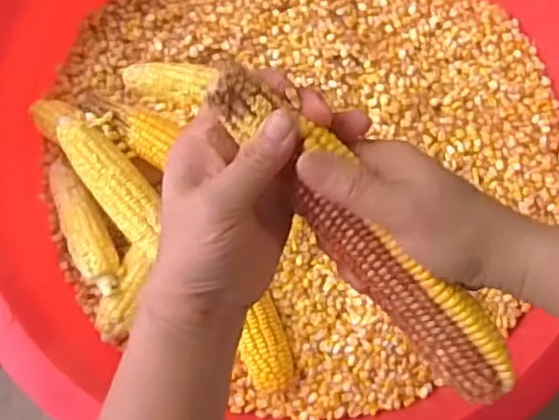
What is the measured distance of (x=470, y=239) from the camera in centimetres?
29.5

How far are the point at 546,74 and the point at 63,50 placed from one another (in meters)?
0.557

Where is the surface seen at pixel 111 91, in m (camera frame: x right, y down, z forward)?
(-0.193, -0.138, 0.753)

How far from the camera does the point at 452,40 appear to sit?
2.364ft

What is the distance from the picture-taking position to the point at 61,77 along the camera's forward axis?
74.9cm

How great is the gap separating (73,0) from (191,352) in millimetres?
552

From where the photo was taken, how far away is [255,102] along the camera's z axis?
0.995ft

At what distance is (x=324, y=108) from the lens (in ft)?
1.009

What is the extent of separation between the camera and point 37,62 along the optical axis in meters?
0.723

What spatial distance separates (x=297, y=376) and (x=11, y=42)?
0.462m

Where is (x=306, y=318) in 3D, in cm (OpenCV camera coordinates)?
(3.1, 11.4, 65.6)

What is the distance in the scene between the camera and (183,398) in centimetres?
30.8

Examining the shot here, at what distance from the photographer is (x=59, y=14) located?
0.723 meters

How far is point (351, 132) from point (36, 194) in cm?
51.1

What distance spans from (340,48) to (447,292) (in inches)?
18.28

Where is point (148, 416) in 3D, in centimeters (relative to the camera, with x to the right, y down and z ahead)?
(-6.1, 9.8, 30.2)

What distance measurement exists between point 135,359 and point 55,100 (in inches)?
19.11

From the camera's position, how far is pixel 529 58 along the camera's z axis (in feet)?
2.308
